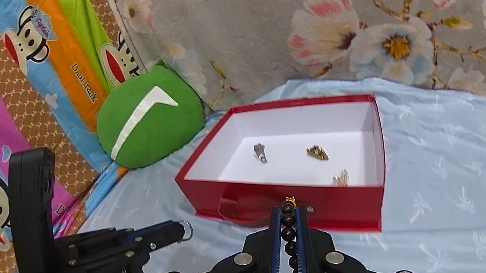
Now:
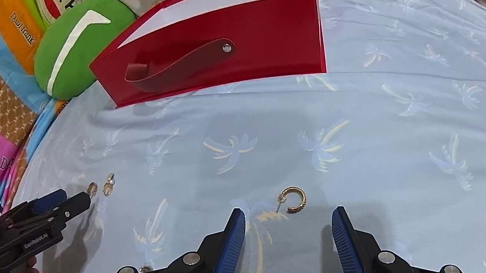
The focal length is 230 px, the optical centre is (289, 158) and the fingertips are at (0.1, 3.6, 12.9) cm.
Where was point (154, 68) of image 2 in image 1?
[244, 209]
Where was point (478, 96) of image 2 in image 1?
out of view
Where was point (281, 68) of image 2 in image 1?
[348, 223]
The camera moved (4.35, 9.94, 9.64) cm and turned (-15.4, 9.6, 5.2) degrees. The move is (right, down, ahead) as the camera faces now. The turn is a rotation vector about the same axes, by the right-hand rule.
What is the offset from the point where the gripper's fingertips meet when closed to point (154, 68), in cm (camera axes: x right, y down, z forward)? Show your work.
Match in image 1: (244, 209)
Lens distortion: too large to triangulate
Depth by eye ~ 23.1 cm
Right of the camera ~ -16.4 cm
Down from the camera ~ -10.9 cm
From the fingertips = (right, down, depth) - fingertips = (-16.4, -10.9, 23.1) - (0.1, 3.6, 12.9) = (-16.5, -14.5, 10.2) cm
If I closed now, would that point be between the fingertips? no
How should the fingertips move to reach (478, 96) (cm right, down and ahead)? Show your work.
Match in image 1: out of view, so can't triangulate
Depth by eye ~ 18.4 cm
Right of the camera ~ 21.0 cm
Down from the camera ~ -6.9 cm
From the fingertips = (right, down, depth) - fingertips = (21.0, -6.9, 18.4) - (0.1, 3.6, 12.9) = (20.9, -10.5, 5.5) cm
If I closed now, would that point be between the fingertips? no
